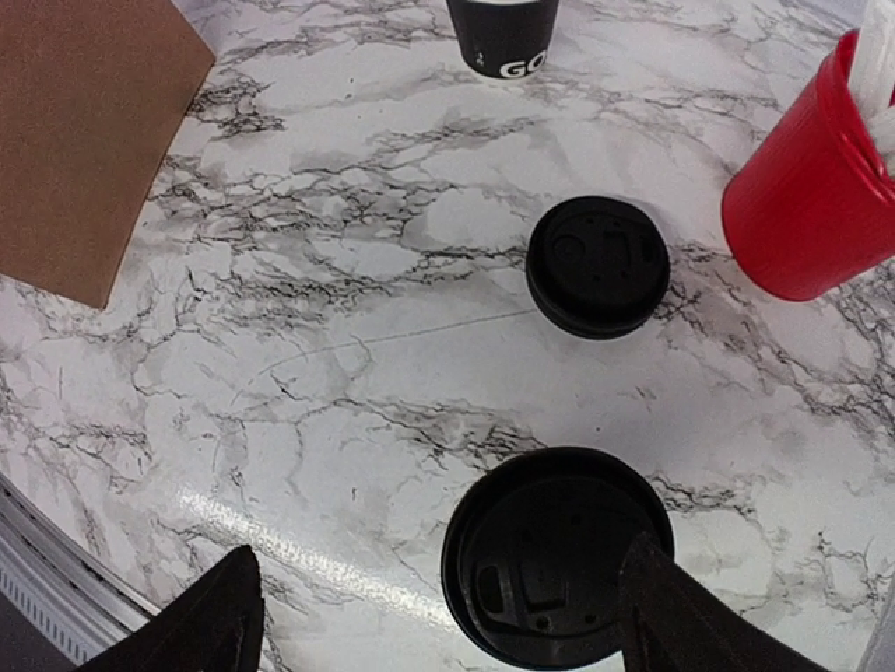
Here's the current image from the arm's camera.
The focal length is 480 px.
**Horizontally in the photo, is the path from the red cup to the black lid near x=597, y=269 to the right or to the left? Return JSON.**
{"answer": "left"}

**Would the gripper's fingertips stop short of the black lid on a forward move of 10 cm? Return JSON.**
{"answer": true}

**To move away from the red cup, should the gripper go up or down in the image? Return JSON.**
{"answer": "down"}

